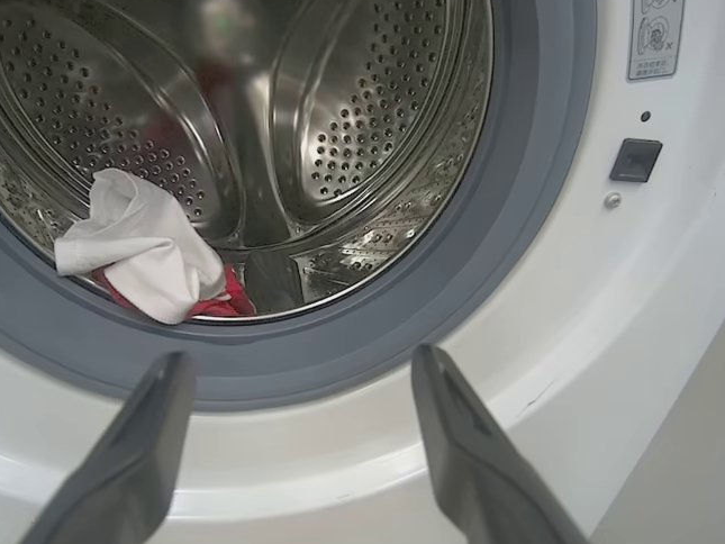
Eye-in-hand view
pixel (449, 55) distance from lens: 587 millimetres
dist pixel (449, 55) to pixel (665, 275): 361 millimetres
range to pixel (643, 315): 327 millimetres
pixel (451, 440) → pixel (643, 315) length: 287 millimetres
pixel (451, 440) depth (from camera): 82 millimetres
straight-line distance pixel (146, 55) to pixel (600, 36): 443 millimetres
